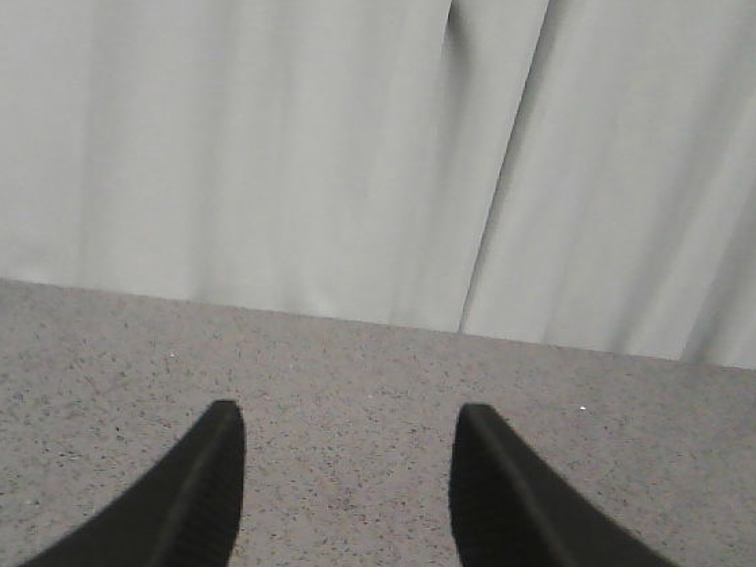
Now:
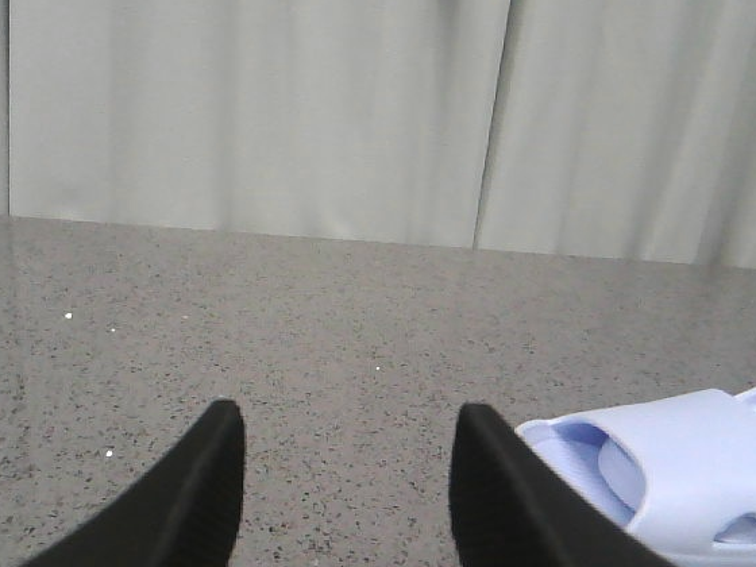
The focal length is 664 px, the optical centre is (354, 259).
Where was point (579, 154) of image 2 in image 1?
[578, 245]
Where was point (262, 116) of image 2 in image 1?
[250, 184]
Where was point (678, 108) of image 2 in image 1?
[684, 208]
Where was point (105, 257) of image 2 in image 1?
[67, 340]
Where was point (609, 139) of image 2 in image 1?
[610, 231]
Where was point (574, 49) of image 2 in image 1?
[585, 144]
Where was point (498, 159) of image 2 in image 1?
[494, 247]
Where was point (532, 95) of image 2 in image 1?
[537, 187]
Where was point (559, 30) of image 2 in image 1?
[572, 125]
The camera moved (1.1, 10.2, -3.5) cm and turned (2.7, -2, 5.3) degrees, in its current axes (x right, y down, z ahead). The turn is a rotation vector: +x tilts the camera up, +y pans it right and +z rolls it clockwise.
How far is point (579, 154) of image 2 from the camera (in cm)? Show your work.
Same point in image 1: (578, 245)
Lens distortion: small
With the camera's turn undone = (578, 245) rotated by (-2.7, 2, -5.3) degrees = (603, 254)
Disparity in y = 254 - 154 = 100 px
Pixels from centre = 254 - 259 = -5 px
Depth = (focal length * move down - pixels from centre * move ahead) / disparity = (664 * 10.2 - (-5) * (-3.5)) / 100 = (6772.8 - 17.5) / 100 = 6755.3 / 100 = 67.6 cm
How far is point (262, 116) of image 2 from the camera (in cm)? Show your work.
Same point in image 1: (250, 184)
Lens distortion: small
With the camera's turn undone = (250, 184) rotated by (-2.7, 2, -5.3) degrees = (269, 225)
Disparity in y = 225 - 116 = 109 px
Pixels from centre = 225 - 259 = -34 px
Depth = (focal length * move down - pixels from centre * move ahead) / disparity = (664 * 10.2 - (-34) * (-3.5)) / 109 = (6772.8 - 119) / 109 = 6653.8 / 109 = 61.0 cm
